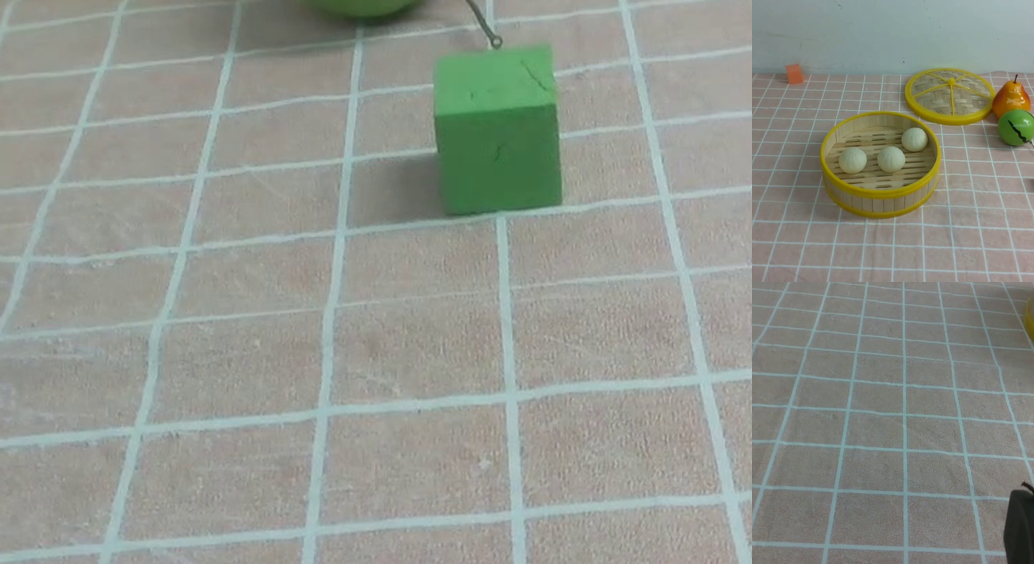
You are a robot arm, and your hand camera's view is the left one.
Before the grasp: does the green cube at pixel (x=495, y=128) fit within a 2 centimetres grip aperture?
No.
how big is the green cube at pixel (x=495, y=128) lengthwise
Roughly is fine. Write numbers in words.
Five centimetres.
